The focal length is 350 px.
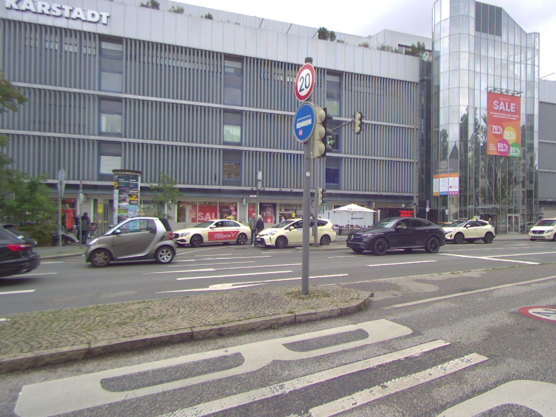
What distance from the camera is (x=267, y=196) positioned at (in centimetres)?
3922

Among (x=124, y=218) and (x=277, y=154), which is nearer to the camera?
(x=124, y=218)

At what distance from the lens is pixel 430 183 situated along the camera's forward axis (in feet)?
129

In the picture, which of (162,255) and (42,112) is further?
(42,112)

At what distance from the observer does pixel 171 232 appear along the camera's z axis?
12.3 metres

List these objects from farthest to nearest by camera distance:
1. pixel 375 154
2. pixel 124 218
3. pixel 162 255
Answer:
pixel 375 154
pixel 124 218
pixel 162 255

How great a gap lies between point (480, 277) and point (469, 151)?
35171mm

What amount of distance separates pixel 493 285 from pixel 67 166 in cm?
3607

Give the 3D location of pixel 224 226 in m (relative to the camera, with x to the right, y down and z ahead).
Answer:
(-3.00, 0.99, 20.34)

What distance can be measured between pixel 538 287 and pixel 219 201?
42.2 m

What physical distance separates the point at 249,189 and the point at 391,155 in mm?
17250

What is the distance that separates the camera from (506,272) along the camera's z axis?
27.5 feet

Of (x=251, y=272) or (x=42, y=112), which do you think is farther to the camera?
(x=42, y=112)

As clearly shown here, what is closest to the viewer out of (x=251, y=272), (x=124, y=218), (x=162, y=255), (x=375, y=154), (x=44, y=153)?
(x=251, y=272)

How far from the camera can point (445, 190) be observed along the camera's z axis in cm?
3751

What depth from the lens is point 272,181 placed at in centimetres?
3837

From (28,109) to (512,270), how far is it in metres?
38.5

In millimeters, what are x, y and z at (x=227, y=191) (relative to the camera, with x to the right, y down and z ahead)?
(-5200, -1645, 37237)

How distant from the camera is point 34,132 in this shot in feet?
107

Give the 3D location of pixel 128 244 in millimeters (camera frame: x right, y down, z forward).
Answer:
(-4757, 1110, 11727)

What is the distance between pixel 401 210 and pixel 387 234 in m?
22.9

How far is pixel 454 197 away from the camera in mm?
37135

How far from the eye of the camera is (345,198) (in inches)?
1633
